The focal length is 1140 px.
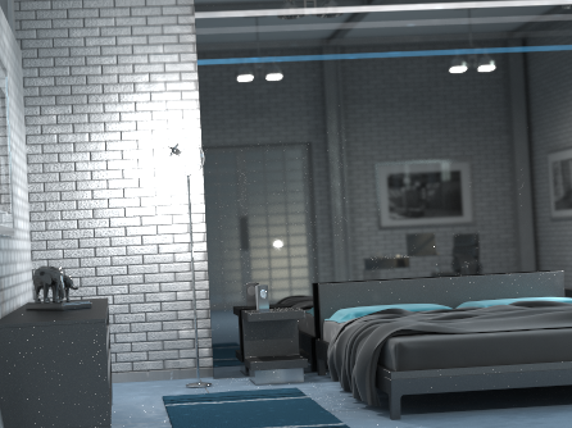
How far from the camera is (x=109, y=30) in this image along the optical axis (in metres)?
8.46

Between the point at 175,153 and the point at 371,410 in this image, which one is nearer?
the point at 371,410

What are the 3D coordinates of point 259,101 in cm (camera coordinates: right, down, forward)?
(-20, -83, 846)

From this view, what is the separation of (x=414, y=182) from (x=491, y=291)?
98 centimetres

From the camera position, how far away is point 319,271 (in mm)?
8486

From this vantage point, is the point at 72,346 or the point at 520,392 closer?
the point at 72,346

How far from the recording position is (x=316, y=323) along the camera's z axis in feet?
27.8

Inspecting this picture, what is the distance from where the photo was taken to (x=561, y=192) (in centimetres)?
878

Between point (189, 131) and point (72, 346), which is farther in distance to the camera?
point (189, 131)

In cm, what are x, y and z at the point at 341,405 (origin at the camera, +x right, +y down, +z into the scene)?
(32, 113, 677)

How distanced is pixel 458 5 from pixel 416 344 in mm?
3427

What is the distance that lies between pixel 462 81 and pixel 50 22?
3123 mm

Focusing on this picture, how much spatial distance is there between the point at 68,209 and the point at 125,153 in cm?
60

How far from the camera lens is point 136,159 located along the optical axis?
27.7 feet

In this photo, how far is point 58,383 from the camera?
4969 mm

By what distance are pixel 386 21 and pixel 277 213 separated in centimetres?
167

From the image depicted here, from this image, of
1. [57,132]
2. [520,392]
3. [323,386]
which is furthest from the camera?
[57,132]

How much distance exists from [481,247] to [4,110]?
386 centimetres

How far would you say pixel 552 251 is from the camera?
28.7 ft

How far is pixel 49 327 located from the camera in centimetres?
497

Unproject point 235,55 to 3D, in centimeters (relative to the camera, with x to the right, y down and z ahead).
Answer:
(-38, -118, 844)

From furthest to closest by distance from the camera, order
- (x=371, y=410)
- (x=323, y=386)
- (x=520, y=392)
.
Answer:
(x=323, y=386), (x=520, y=392), (x=371, y=410)

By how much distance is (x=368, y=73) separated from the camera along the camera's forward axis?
859 centimetres
